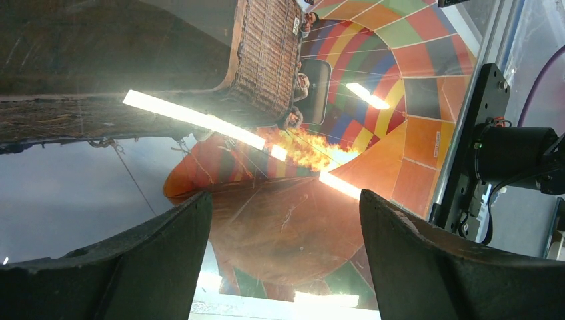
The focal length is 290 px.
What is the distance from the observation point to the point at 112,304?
6.4 cm

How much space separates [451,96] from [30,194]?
0.320m

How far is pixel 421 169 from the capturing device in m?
0.265

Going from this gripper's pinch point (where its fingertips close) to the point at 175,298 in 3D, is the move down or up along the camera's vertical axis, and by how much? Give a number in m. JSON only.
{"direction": "down", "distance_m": 0.030}

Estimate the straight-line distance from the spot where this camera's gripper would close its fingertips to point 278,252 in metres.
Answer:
0.052

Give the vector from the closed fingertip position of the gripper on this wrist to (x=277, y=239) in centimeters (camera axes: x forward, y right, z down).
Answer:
(3.2, -0.4, 3.1)

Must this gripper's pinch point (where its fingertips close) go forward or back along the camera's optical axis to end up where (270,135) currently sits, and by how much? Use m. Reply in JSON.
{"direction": "forward", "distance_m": 0.021}

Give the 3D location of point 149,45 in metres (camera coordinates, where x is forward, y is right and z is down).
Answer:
(0.128, -0.062, -0.052)

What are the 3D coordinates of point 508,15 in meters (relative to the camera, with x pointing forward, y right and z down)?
(0.344, 0.267, -0.175)

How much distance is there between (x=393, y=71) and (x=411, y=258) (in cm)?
17.8

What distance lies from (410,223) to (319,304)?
0.141 metres

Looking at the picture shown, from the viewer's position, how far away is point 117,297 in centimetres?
6.7

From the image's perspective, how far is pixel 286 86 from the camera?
0.172 m

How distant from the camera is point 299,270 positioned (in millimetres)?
195

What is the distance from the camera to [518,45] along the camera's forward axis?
1.206ft

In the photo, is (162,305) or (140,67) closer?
(162,305)

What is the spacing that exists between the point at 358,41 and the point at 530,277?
0.187 m

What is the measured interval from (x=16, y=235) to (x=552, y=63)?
0.642 metres

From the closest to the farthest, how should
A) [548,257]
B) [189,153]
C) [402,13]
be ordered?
[189,153] → [402,13] → [548,257]

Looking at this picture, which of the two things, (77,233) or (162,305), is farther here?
(77,233)

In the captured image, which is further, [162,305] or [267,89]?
[267,89]

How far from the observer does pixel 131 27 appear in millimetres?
124

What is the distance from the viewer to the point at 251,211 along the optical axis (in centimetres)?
16.9

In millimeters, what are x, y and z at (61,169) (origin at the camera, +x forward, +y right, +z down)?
(115, -91, 3)

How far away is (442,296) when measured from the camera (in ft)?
0.229

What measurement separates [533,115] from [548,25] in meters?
0.132

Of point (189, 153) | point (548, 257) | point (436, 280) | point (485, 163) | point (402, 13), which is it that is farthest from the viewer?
point (548, 257)
